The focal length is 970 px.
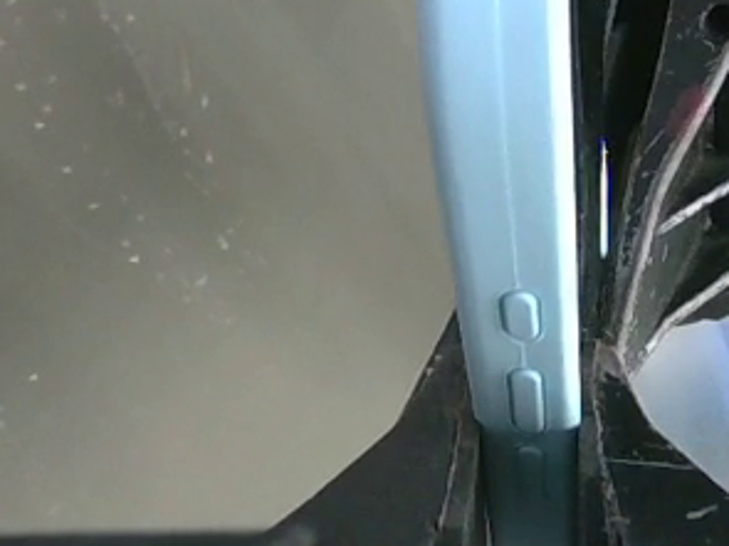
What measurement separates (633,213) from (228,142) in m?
0.23

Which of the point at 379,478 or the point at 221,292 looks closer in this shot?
the point at 379,478

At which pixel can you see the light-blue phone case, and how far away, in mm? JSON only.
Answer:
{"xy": [502, 95], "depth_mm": 78}

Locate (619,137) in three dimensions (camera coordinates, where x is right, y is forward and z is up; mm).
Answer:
(54, 198, 29)

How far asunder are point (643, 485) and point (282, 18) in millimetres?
372

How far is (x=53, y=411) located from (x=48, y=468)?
1.7 cm

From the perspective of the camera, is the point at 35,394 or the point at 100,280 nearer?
the point at 35,394

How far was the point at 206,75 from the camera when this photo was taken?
386mm

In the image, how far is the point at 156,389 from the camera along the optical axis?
0.34 metres

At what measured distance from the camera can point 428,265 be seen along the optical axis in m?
0.48

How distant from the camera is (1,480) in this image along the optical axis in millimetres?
287

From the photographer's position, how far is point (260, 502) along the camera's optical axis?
0.36 m

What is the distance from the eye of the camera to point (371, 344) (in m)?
0.43

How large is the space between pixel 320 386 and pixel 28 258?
0.427 ft

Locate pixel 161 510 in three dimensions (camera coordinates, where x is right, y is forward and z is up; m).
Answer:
(-0.063, 0.325, -0.076)

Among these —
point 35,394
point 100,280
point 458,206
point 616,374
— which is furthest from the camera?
point 100,280

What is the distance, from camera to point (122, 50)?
1.164ft

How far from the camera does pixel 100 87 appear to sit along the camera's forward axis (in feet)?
1.13
